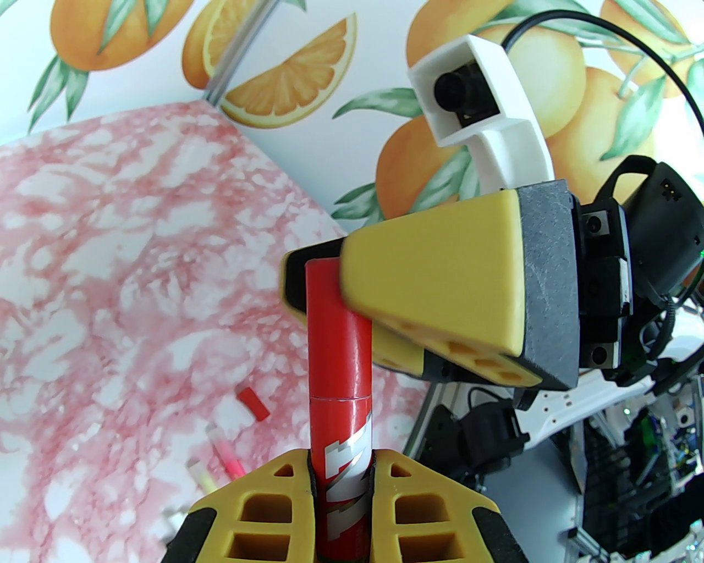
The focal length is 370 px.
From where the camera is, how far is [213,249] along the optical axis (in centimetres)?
47.1

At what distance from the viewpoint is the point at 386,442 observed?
450mm

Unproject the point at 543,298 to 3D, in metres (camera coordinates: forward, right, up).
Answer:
(0.075, 0.046, -0.004)

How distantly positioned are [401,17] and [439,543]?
2.235ft

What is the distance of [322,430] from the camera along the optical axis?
0.079 m

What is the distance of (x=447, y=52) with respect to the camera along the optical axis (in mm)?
126

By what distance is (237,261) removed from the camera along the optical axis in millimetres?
484

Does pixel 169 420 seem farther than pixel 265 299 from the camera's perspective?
No

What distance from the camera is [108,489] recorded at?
228 millimetres

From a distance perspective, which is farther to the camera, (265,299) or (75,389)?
(265,299)

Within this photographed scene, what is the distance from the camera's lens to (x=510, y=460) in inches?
14.52

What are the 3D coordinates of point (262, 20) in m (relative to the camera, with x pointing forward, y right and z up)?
(0.582, -0.159, 0.524)

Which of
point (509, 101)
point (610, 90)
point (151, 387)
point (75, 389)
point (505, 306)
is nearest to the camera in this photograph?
point (505, 306)

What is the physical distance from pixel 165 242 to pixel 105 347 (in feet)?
0.550

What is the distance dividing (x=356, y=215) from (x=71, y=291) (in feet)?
1.738

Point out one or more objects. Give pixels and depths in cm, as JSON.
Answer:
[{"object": "red pen", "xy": [341, 420], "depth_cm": 7.8}]

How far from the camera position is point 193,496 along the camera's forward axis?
275mm

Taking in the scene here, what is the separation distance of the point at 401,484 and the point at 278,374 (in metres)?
0.363
